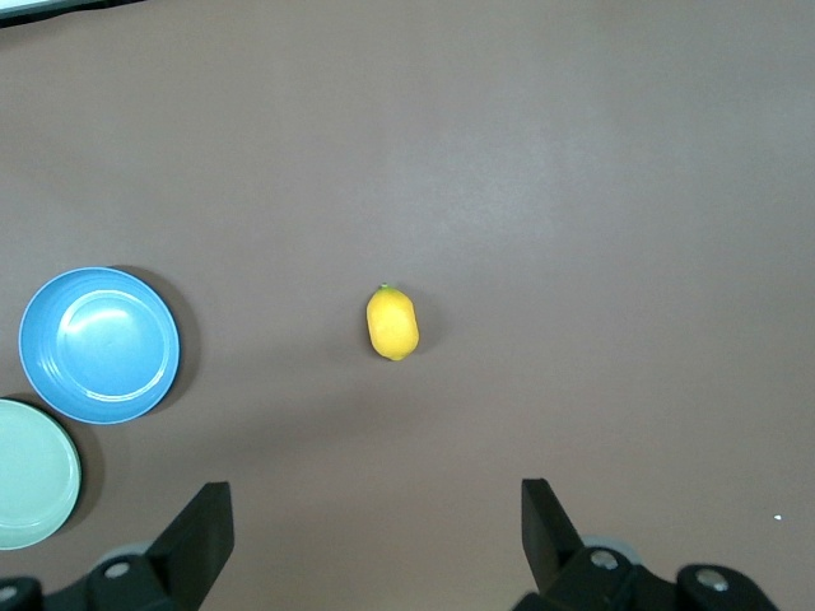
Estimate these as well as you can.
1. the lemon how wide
57 mm
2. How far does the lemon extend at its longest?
91 mm
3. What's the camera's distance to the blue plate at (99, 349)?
622 mm
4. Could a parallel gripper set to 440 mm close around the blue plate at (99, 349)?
yes
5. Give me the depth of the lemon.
569 mm
